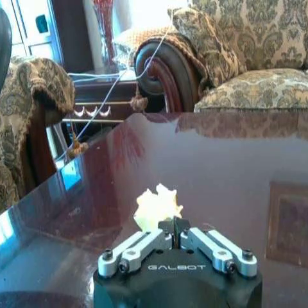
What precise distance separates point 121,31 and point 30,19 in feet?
2.806

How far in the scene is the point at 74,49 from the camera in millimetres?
2064

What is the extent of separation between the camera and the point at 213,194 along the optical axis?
0.278 m

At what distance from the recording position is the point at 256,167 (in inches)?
12.48

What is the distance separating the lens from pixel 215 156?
0.363 metres

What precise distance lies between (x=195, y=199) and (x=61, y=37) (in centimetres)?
205.5

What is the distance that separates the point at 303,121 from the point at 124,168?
39.3 cm

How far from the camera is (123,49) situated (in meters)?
1.519

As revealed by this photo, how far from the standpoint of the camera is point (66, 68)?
1991 mm

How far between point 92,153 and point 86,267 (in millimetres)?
244

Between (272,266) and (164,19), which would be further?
(164,19)

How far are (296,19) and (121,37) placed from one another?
1.132 meters

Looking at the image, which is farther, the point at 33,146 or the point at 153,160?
the point at 33,146

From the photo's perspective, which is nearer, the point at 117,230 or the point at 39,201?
the point at 117,230

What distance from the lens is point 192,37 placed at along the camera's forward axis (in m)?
1.071

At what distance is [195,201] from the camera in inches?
10.80

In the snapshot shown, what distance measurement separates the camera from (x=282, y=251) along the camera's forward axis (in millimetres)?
193

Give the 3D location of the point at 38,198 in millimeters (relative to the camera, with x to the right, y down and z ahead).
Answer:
(-178, 51, 326)

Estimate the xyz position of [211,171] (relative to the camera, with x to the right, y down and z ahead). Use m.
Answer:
(0.090, 0.021, 0.325)

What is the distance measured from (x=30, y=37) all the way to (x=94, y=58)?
0.595m

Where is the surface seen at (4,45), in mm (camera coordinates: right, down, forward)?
(-206, -112, 293)

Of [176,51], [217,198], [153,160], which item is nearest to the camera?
[217,198]

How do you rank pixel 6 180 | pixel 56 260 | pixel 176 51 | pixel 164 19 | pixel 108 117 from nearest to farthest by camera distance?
1. pixel 56 260
2. pixel 6 180
3. pixel 176 51
4. pixel 108 117
5. pixel 164 19
